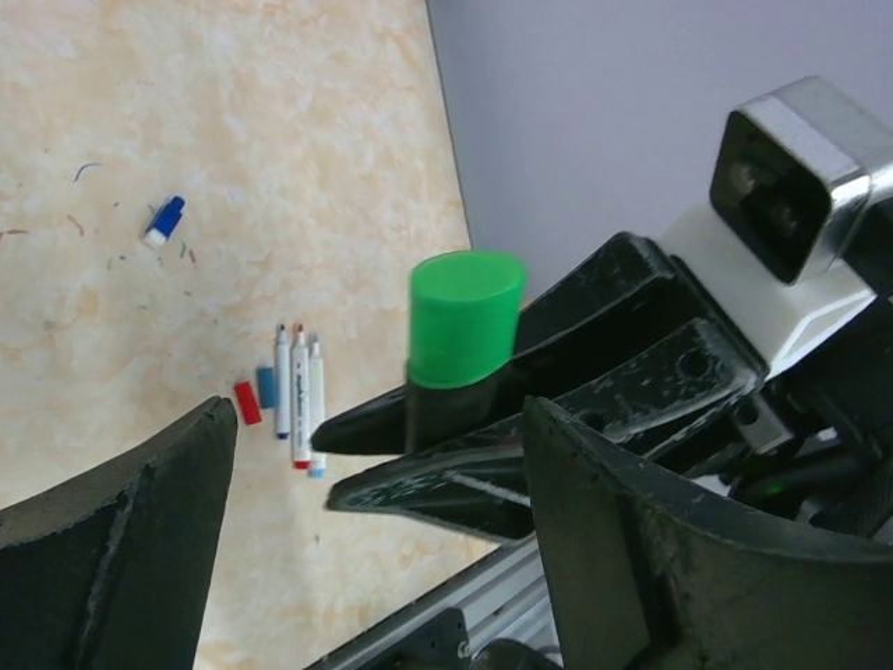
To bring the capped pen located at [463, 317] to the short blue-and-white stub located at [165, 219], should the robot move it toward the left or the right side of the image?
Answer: Left
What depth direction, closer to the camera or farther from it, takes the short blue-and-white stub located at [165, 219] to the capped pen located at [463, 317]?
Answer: Closer
